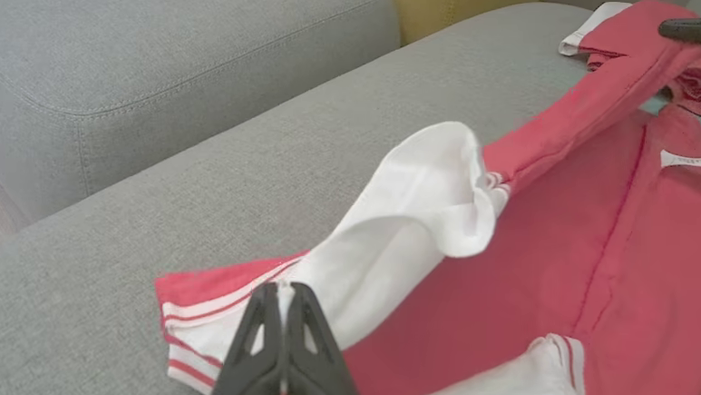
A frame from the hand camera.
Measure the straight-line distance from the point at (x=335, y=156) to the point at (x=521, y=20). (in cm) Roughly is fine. ~37 centimeters.
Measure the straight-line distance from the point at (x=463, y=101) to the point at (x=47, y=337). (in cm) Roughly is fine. ~35 centimeters.
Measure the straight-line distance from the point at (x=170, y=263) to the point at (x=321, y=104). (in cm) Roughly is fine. ~21 centimeters.
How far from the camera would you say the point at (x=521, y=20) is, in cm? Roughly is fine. ~58 centimeters.
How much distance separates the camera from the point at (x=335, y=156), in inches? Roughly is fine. ~13 inches.
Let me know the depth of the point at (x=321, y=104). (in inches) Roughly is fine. ~16 inches.
